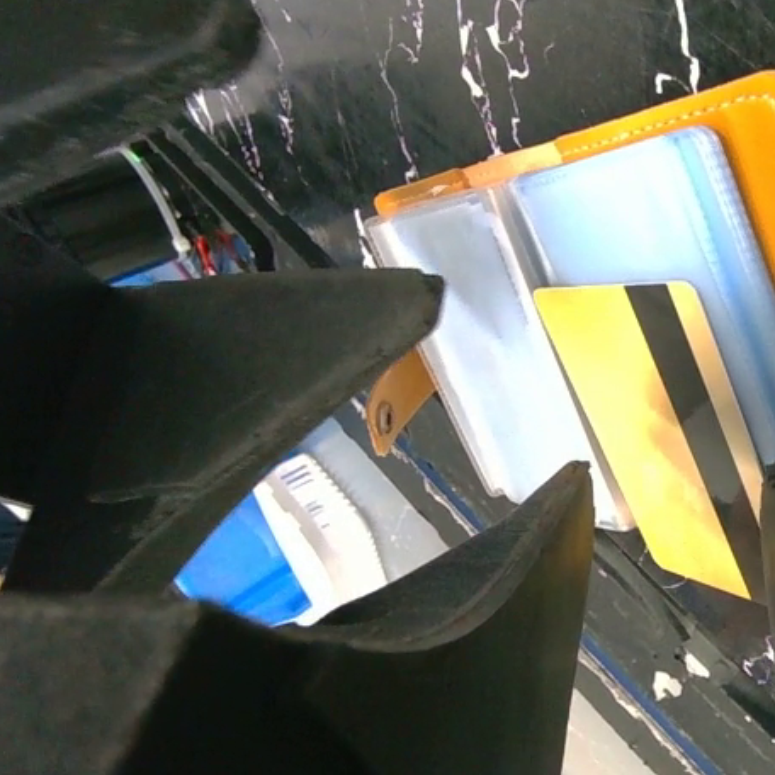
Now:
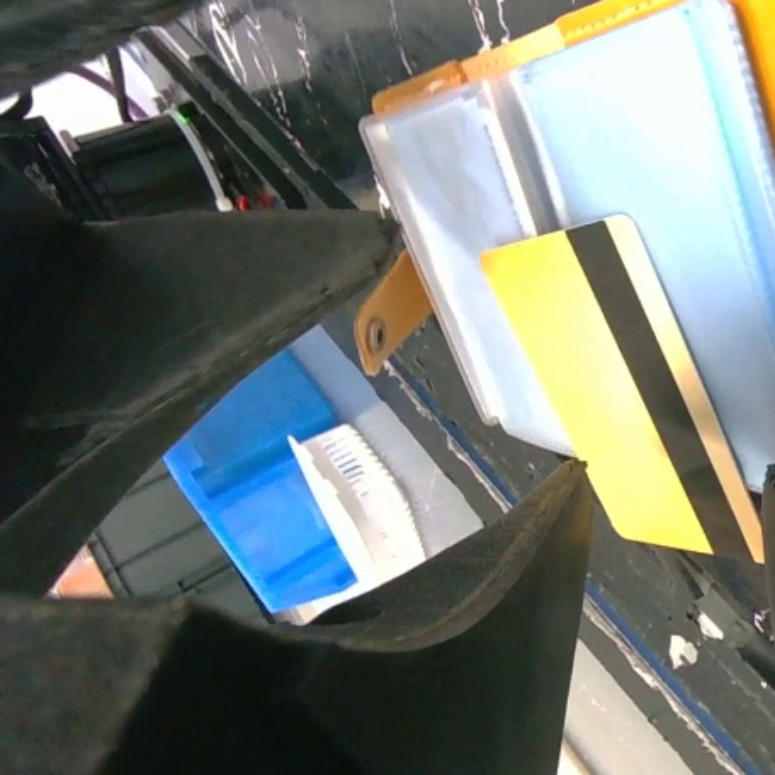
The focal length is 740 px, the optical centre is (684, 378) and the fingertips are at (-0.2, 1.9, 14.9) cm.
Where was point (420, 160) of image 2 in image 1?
[425, 253]
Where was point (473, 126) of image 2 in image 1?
[478, 227]
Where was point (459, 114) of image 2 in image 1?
[465, 216]
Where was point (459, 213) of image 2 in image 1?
[465, 297]
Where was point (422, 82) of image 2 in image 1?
[425, 185]
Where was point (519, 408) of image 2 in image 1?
[521, 477]
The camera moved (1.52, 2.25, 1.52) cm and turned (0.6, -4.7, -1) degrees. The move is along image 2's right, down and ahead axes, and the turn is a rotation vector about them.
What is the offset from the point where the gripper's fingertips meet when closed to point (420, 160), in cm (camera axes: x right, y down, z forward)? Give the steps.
In image 1: (425, 253)
Lens distortion: small
Without the rotation = (425, 253) rotated by (-0.6, 4.7, 1) degrees = (494, 260)
Disparity in y = 260 - 160 = 100 px
Pixels from centre = 260 - 378 = -118 px
Depth = (focal length · move down - pixels from centre · move ahead) / disparity = (740 · 2.25 - (-118) · 1.52) / 100 = (1665 - (-179.36)) / 100 = 1844.36 / 100 = 18.4 cm
Right of the camera = (x - centre x) · depth / focal length = (420 - 684) · 18.4 / 740 = -6.6 cm
Down from the camera = (y - centre y) · depth / focal length = (160 - 378) · 18.4 / 740 = -5.4 cm
Offset = (right, down, depth) - fingertips = (-6.6, -5.4, 18.4) - (-0.2, 1.9, 14.9) = (-6.4, -7.3, 3.5) cm
Between the fingers? no
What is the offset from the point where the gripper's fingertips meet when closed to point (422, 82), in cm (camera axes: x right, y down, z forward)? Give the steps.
In image 1: (425, 185)
Lens distortion: small
Without the rotation = (425, 185) rotated by (-0.6, 4.7, 1) degrees = (495, 194)
Disparity in y = 194 - 82 = 112 px
Pixels from centre = 194 - 378 = -184 px
Depth = (focal length · move down - pixels from centre · move ahead) / disparity = (740 · 2.25 - (-184) · 1.52) / 112 = (1665 - (-279.68)) / 112 = 1944.68 / 112 = 17.4 cm
Right of the camera = (x - centre x) · depth / focal length = (422 - 684) · 17.4 / 740 = -6.2 cm
Down from the camera = (y - centre y) · depth / focal length = (82 - 378) · 17.4 / 740 = -7.0 cm
Offset = (right, down, depth) - fingertips = (-6.2, -7.0, 17.4) - (-0.2, 1.9, 14.9) = (-6.0, -8.9, 2.5) cm
Between the fingers? no
